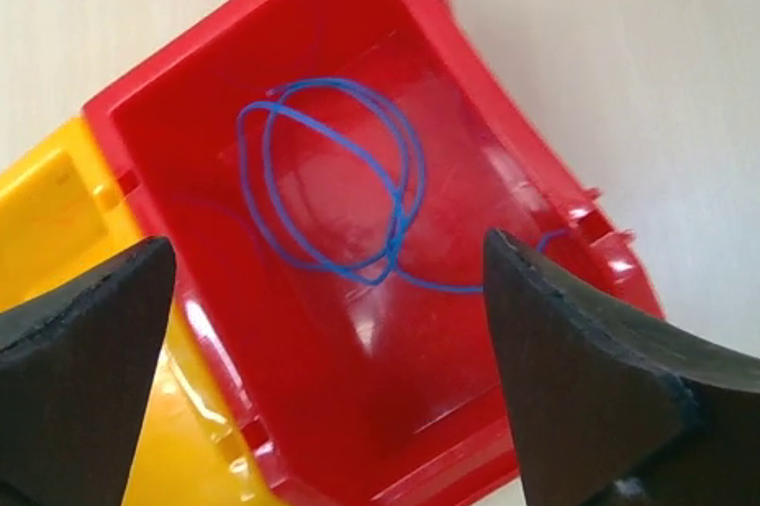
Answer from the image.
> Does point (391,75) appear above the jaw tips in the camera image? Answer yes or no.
Yes.
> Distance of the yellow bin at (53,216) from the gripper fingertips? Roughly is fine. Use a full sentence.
The yellow bin at (53,216) lies roughly 6 inches from the fingertips.
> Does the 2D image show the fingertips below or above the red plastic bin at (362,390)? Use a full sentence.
The fingertips appear above the red plastic bin at (362,390) in the 2D image.
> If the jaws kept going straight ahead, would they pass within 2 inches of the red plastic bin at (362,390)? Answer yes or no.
No
